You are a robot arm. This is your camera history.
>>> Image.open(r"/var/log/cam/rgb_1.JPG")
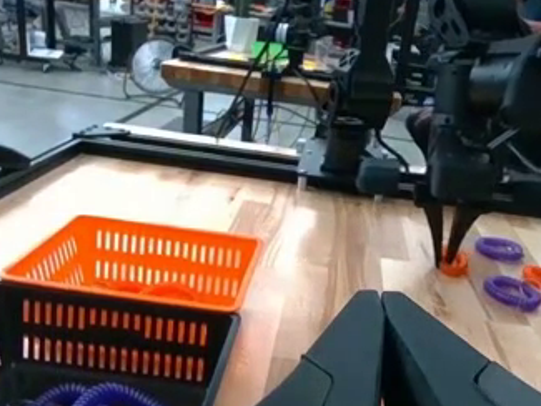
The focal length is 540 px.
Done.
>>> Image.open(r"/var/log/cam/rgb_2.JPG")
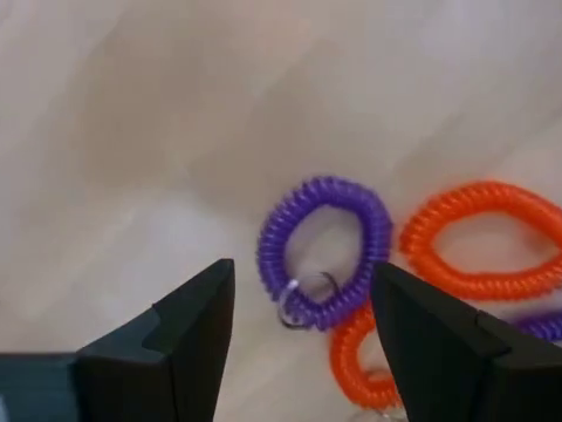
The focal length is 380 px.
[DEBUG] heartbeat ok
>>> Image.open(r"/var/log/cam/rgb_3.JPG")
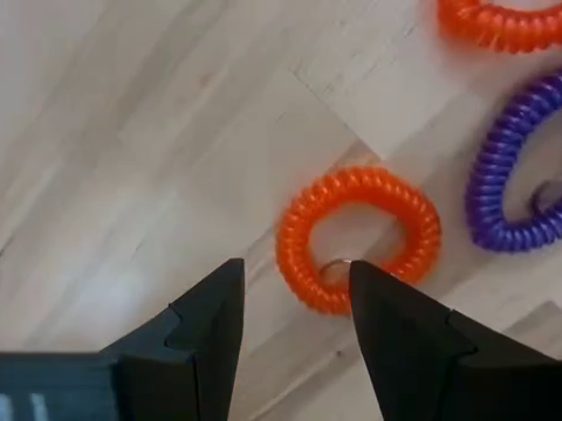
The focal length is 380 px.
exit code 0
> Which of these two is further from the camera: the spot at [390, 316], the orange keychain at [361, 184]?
The orange keychain at [361, 184].
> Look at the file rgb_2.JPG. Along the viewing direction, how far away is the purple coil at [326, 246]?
About 14.2 cm.
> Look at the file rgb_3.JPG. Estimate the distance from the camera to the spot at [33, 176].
12.4 cm.
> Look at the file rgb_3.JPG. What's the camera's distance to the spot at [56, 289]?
Looks like 14.1 cm.
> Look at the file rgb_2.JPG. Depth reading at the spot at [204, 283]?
Roughly 8.7 cm.
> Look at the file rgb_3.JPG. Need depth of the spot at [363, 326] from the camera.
9.5 cm.
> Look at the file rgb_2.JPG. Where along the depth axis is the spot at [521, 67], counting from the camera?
The depth is 12.1 cm.
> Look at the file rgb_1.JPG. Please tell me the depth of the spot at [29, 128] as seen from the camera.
The camera is 309.6 cm from the spot at [29, 128].
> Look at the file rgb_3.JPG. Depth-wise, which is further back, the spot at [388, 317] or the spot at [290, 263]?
The spot at [290, 263] is the farther one.
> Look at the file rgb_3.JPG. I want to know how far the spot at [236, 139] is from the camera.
Depth: 12.3 cm.
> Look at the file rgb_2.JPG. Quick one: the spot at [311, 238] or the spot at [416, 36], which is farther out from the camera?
My answer is the spot at [311, 238].
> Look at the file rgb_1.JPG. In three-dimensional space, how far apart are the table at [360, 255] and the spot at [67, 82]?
Somewhere around 394.8 cm.
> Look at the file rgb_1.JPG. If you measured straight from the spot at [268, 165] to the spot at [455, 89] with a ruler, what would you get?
Straight line: 35.2 cm.
